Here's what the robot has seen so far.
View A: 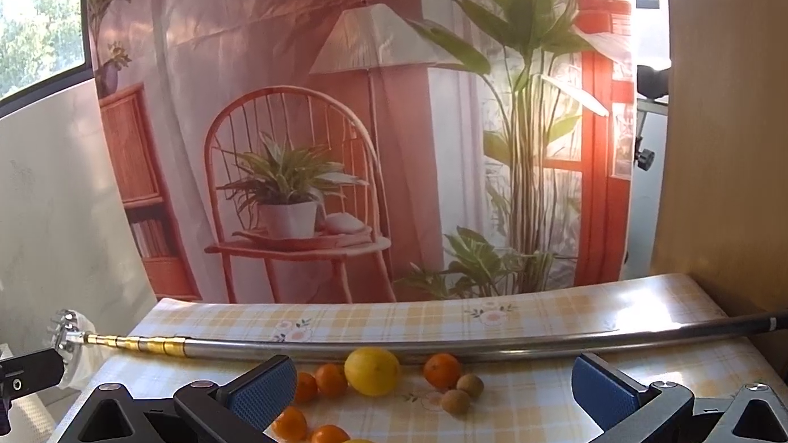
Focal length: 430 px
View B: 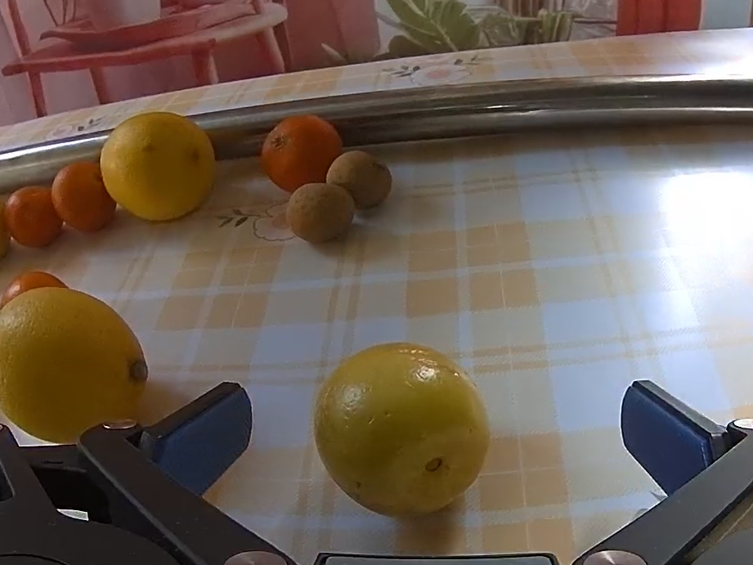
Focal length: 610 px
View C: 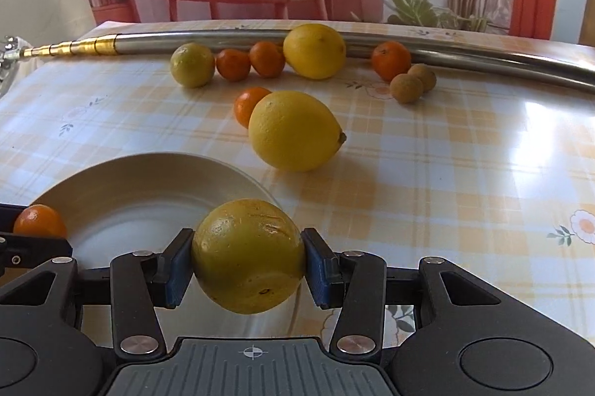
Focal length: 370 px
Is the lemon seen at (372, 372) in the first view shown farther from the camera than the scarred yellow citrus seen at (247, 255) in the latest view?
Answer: Yep.
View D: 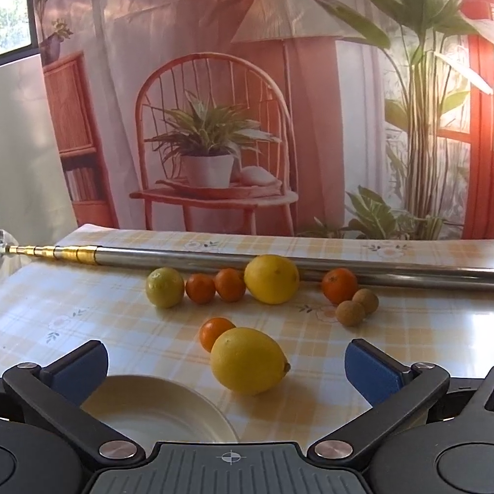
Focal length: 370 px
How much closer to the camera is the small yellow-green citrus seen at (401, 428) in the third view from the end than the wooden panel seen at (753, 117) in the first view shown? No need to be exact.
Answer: 31 centimetres.
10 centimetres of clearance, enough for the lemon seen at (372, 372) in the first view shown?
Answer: Yep.
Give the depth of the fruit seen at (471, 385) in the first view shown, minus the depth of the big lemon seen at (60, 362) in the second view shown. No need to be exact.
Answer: 27 centimetres.
